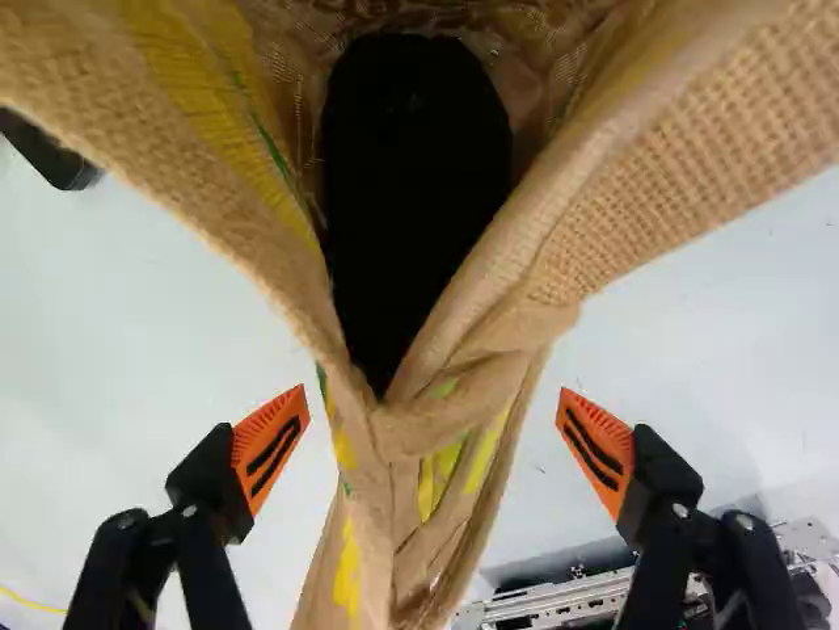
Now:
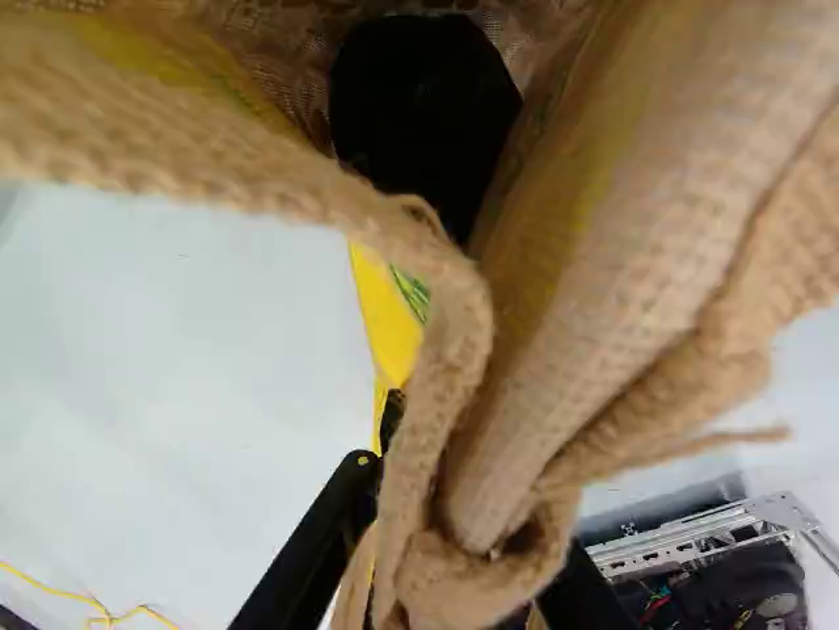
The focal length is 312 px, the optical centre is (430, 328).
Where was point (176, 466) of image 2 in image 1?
[154, 486]
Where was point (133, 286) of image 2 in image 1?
[99, 296]
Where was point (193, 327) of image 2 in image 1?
[165, 340]
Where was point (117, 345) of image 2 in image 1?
[86, 359]
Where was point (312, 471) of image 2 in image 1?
[299, 493]
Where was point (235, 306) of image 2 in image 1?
[209, 317]
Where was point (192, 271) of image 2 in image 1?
[161, 279]
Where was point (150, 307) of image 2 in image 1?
[118, 319]
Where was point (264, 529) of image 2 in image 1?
[249, 551]
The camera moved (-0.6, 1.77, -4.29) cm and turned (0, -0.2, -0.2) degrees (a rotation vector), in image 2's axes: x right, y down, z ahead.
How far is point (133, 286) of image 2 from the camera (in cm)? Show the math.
Same point in image 1: (99, 296)
Lens distortion: too large to triangulate
Depth ≈ 47.5 cm
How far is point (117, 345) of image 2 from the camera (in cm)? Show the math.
Same point in image 1: (86, 359)
Lens distortion: too large to triangulate
Depth ≈ 52.4 cm
